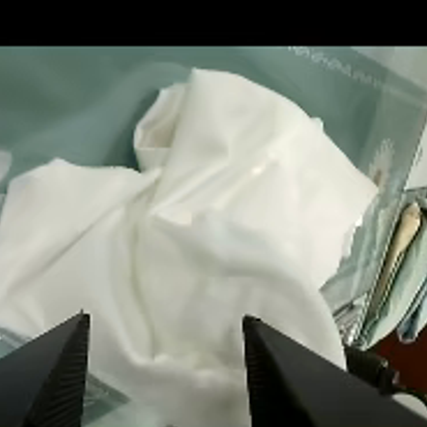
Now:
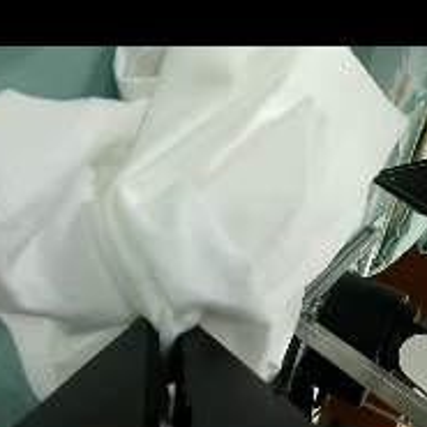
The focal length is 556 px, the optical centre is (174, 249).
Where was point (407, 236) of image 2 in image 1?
[386, 319]
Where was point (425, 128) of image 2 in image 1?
[399, 221]
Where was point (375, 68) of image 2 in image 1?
[351, 156]
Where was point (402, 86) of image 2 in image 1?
[377, 179]
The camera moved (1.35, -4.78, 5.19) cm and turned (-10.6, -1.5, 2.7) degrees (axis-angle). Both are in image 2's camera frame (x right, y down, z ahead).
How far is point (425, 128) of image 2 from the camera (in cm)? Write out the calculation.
Match in image 1: (399, 221)
Lens distortion: small
With the camera's turn undone = (399, 221) rotated by (10.6, 1.5, -2.7) degrees = (419, 103)
Shift in y = 103 − 128 = -25 px
Pixels from centre = 103 − 249 = -146 px
Depth = (focal length × move down − pixels from centre × move ahead) / shift = (556 × (-4.78) − (-146) × 5.19) / (-25) = (-2657.68 − (-757.74)) / (-25) = -1899.94 / (-25) = 76.0 cm
